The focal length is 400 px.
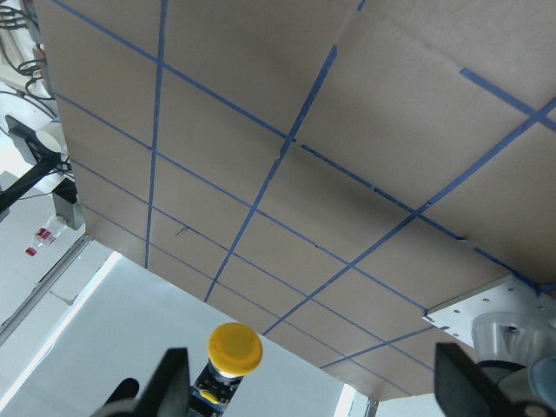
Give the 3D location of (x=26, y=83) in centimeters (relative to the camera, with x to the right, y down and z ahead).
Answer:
(-59.4, -29.6, 94.5)

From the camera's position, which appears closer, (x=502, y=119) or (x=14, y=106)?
(x=502, y=119)

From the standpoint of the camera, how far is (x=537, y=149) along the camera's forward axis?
489 millimetres

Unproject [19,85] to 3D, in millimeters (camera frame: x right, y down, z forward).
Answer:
(-633, -303, 979)

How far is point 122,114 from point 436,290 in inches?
27.75

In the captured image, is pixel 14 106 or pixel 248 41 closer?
pixel 248 41

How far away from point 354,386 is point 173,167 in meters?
1.056

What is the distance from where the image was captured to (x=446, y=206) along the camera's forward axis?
2.033 ft

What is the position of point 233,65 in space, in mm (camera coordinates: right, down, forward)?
(-66, -208, 581)

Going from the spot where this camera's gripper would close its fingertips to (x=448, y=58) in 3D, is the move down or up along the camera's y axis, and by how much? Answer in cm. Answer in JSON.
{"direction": "up", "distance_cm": 22.7}

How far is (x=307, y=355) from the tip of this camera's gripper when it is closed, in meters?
1.327

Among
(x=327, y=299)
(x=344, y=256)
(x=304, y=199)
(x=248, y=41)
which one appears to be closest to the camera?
(x=248, y=41)

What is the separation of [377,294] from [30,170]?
1.041 metres

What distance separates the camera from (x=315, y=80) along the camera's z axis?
0.545 metres

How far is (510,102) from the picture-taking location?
18.05 inches

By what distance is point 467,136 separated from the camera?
51.5 cm

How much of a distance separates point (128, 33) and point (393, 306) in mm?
756

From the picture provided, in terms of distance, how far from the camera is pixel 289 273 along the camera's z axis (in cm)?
100.0

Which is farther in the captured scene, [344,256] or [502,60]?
[344,256]

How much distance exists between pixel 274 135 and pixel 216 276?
661 millimetres

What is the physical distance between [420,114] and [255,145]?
0.925ft

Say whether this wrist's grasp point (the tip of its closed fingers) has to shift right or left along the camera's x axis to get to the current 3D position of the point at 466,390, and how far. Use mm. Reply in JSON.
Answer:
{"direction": "right", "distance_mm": 44}

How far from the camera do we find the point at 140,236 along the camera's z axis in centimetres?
120.7

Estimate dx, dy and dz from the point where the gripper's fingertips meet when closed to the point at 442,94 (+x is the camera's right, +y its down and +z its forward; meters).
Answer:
(0.185, -0.197, 0.326)

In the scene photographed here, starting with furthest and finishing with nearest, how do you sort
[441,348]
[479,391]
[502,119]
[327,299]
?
1. [327,299]
2. [502,119]
3. [441,348]
4. [479,391]

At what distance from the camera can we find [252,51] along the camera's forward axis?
0.550m

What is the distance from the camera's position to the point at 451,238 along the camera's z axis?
2.198 feet
